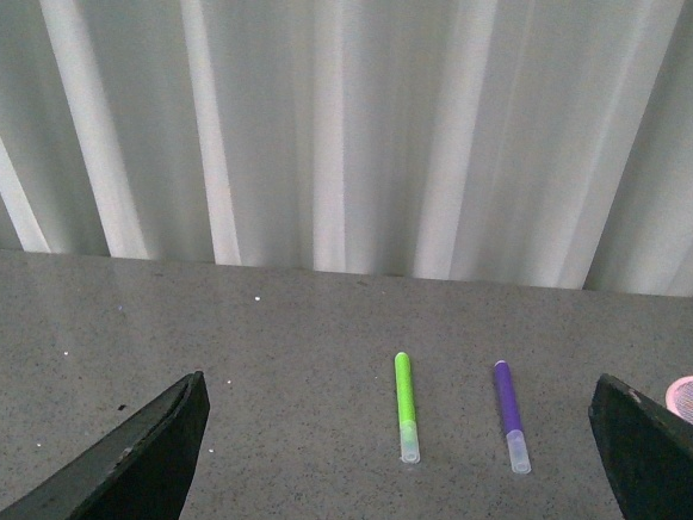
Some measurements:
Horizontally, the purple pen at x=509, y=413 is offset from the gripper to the right.
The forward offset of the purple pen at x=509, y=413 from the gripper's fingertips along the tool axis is 0.26 metres.
